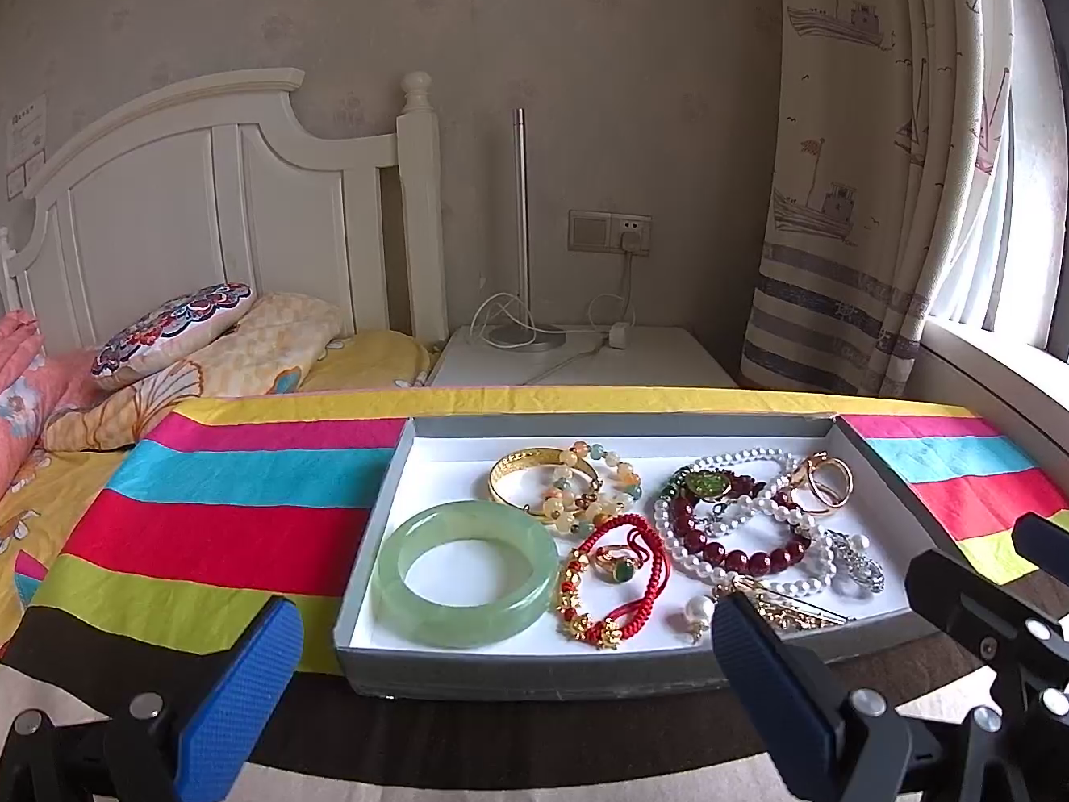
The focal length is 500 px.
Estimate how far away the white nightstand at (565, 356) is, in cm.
92.8
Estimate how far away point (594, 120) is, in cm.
80.6
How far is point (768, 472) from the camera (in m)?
0.28
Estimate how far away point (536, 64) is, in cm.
74.5
